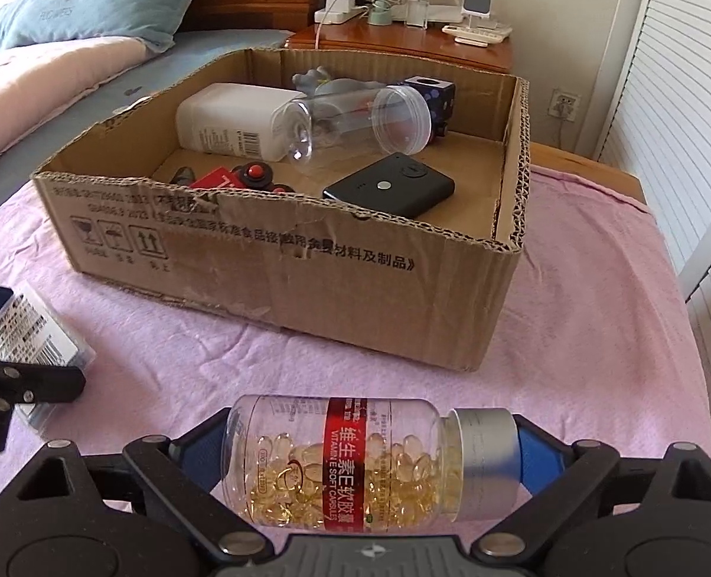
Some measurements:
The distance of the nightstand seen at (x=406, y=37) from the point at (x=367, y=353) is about 0.885 m.
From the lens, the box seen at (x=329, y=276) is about 0.176 m away.
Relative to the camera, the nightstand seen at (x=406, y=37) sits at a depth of 0.861 m.
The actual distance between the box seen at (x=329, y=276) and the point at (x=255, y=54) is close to 0.296 m.
